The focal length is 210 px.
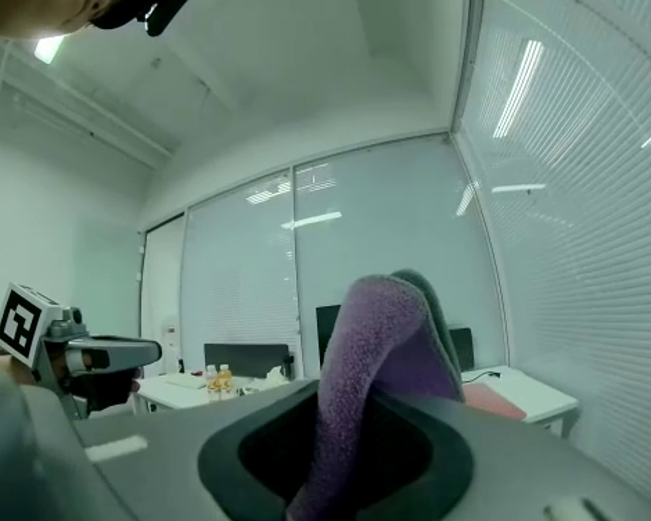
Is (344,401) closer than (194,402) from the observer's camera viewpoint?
Yes

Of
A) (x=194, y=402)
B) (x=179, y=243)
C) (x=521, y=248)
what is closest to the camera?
(x=521, y=248)

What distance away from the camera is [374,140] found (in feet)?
4.987

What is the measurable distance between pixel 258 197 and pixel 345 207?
80.3 cm

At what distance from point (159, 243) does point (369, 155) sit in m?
2.533

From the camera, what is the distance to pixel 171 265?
2083mm

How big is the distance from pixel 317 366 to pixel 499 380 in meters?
1.087

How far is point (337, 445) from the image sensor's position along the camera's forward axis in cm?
7.4

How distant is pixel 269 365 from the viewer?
1.383 m

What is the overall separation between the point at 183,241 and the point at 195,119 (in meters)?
1.597

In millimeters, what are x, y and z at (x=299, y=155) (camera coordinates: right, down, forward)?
(-226, -891, 1723)

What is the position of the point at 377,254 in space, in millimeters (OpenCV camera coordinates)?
(335, -43, 1338)

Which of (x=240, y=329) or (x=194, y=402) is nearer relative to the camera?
(x=194, y=402)

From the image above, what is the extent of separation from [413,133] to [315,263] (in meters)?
1.246

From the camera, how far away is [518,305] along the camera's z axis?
855 mm

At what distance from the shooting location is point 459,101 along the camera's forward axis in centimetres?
106.1

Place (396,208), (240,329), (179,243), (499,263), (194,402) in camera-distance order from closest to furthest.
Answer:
1. (194,402)
2. (499,263)
3. (396,208)
4. (240,329)
5. (179,243)

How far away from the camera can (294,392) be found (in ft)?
0.275

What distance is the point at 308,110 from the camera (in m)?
1.831

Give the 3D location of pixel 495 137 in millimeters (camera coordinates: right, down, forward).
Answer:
(880, -683, 847)

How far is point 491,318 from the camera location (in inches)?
39.88

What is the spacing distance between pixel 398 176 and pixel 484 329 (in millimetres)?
1164
